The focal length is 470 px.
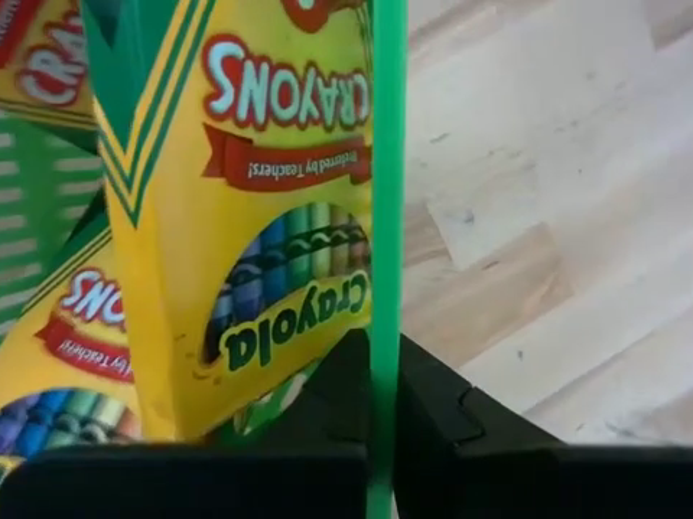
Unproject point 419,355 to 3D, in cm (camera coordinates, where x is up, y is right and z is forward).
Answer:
(-1.9, 1.4, 9.1)

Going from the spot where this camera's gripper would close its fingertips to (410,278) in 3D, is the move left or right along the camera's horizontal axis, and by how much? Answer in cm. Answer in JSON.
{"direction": "right", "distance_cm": 2.3}

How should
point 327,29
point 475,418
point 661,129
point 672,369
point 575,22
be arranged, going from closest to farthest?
point 475,418 → point 327,29 → point 575,22 → point 661,129 → point 672,369

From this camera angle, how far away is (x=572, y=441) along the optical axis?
10.11 inches

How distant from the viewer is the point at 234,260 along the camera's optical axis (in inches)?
3.22

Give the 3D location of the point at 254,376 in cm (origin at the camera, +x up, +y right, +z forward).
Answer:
(-2.3, -1.8, 8.9)

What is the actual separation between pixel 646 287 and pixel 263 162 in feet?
0.774

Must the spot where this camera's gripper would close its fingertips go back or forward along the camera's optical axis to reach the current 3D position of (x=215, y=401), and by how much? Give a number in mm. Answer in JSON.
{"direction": "back", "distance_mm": 27}

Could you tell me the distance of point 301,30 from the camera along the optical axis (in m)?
0.087

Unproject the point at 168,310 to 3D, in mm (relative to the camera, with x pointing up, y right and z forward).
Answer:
(-8, -29, 74)

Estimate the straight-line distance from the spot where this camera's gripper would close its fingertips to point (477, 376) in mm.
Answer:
143

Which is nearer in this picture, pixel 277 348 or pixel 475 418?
pixel 475 418

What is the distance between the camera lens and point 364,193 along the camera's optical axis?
0.357ft

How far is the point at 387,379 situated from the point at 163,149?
0.051 meters

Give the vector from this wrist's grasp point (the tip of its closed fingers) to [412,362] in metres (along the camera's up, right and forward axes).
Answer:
(0.001, 0.005, -0.025)

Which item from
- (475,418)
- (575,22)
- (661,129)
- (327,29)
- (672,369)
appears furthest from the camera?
(672,369)

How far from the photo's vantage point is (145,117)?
67 mm

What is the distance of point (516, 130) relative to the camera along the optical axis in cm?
21.1

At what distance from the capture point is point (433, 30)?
0.636 feet

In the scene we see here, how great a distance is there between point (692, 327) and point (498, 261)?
12.6cm

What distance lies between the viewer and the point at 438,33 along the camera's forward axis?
0.194 m

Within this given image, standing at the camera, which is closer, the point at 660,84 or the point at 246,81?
the point at 246,81

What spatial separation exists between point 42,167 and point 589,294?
246mm

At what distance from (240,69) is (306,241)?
3.5cm

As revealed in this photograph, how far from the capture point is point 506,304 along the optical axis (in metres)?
0.229

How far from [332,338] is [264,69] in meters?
0.058
